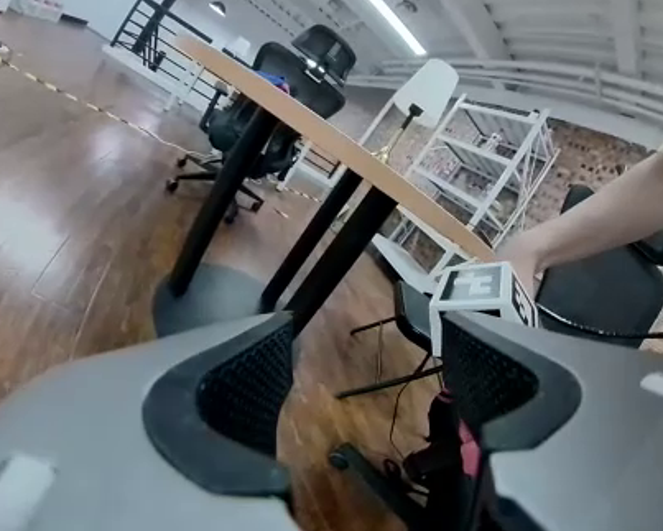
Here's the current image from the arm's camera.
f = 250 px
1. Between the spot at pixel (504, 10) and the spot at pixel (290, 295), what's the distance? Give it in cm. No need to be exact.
about 322 centimetres
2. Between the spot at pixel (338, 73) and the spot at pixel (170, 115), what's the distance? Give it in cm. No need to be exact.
about 208 centimetres
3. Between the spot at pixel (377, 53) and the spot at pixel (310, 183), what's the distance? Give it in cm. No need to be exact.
about 313 centimetres
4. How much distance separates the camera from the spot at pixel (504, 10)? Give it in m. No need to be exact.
about 1.23 metres
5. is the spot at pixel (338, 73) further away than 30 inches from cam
yes
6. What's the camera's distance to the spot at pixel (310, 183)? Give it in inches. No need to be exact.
about 138 inches
